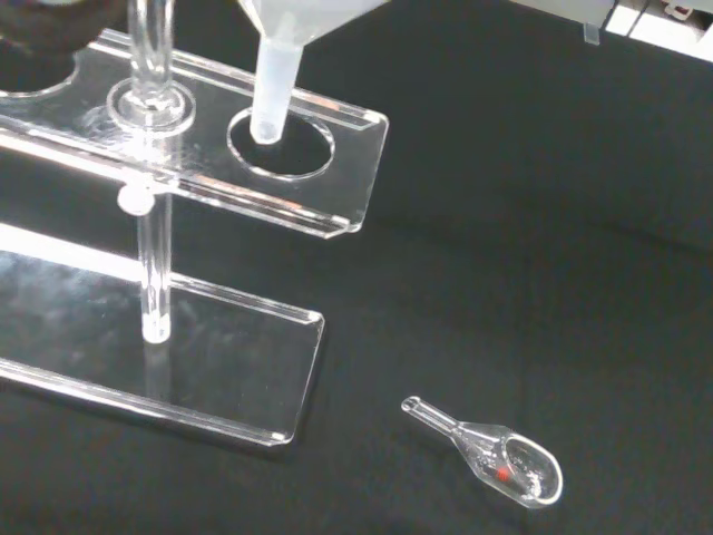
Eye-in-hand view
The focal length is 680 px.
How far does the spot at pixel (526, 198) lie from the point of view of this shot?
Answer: about 58.6 cm
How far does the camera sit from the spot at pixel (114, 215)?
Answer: about 48.0 cm
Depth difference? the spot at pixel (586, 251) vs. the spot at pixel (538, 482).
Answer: about 14.7 cm
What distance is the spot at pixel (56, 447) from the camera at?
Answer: about 37.6 cm
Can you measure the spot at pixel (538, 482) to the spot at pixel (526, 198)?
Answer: about 25.8 cm
